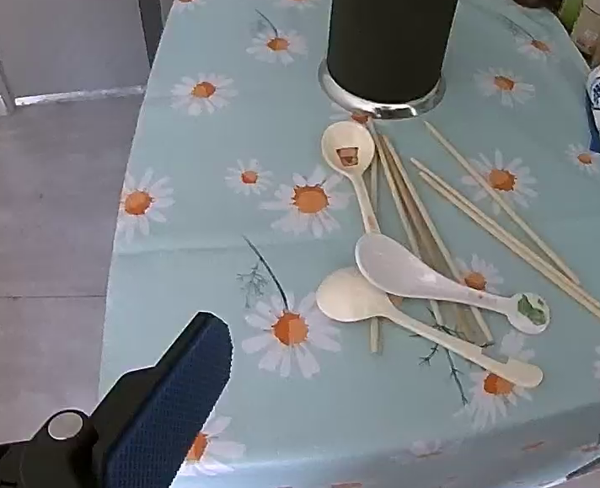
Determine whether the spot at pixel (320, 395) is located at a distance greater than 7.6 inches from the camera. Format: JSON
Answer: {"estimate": true}
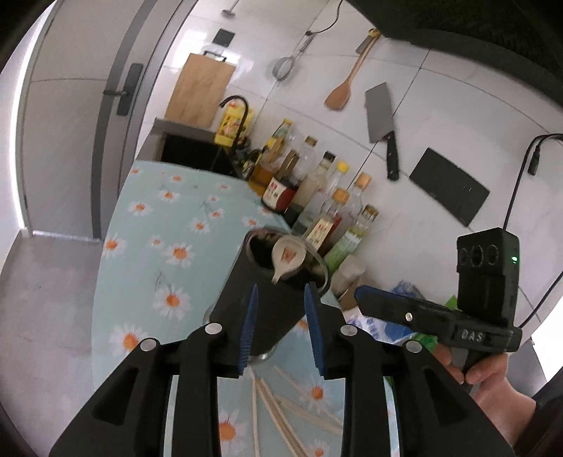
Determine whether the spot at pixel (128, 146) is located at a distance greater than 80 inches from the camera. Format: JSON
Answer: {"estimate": false}
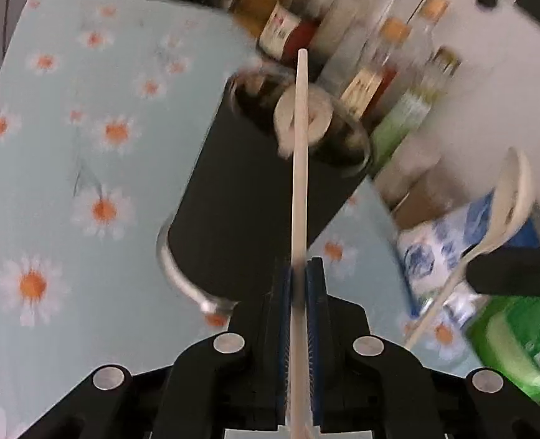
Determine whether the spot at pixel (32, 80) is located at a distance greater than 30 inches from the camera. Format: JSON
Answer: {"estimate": false}
